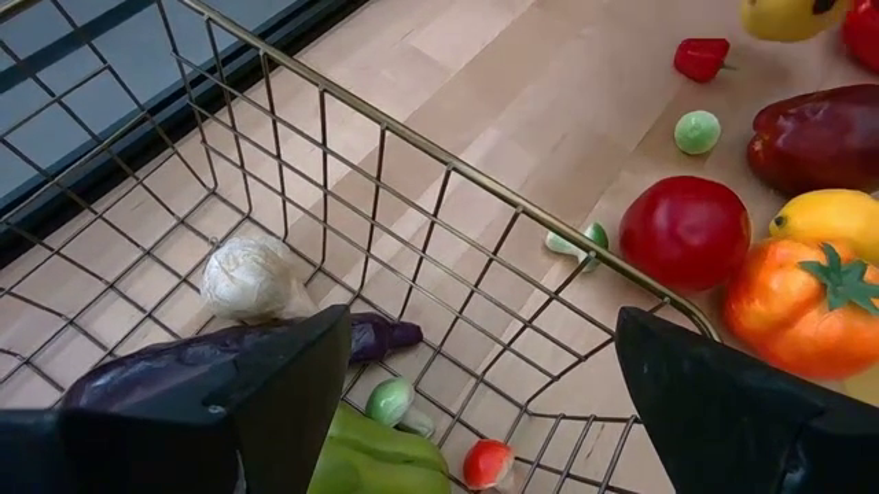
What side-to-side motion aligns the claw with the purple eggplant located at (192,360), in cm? It's 12.4 cm left.
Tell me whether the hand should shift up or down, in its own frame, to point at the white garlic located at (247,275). It's down.
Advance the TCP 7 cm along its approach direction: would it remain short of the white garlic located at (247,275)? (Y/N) Y
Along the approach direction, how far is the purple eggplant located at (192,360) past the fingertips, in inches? The purple eggplant located at (192,360): 2.9 in.
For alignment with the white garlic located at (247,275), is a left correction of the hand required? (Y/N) Y
